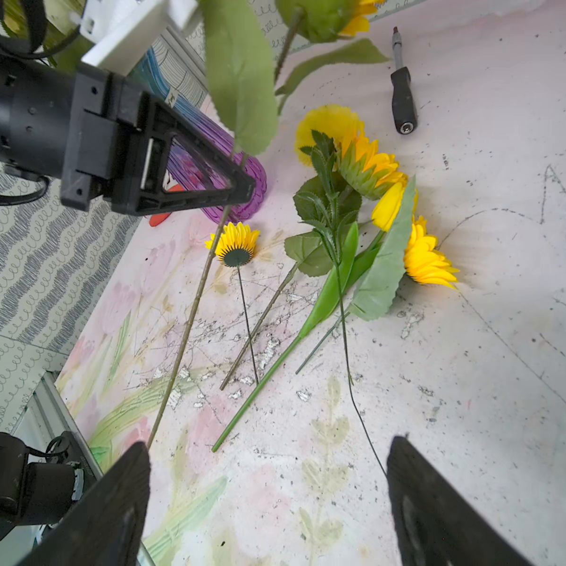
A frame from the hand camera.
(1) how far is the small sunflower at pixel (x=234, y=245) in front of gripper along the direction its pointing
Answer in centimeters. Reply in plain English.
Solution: In the gripper's forward direction, the gap from the tips to the small sunflower at pixel (x=234, y=245) measures 30.5 cm.
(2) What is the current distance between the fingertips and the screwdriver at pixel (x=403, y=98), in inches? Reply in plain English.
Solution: The screwdriver at pixel (x=403, y=98) is located 14.6 in from the end effector's fingertips.
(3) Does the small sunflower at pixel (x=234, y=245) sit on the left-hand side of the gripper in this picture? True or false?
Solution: True.
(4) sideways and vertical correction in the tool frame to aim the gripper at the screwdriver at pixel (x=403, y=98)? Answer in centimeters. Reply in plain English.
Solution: The in-plane displacement from the gripper axis to the screwdriver at pixel (x=403, y=98) amounts to 14.8 cm right and 9.6 cm up.
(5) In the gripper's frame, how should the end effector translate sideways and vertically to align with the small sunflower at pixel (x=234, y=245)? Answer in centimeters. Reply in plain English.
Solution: In the gripper's own frame, pointing the fingers straight at the small sunflower at pixel (x=234, y=245) calls for a shift of 4.0 cm left and 5.6 cm down.
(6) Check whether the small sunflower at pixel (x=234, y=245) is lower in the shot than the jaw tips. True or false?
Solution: False.
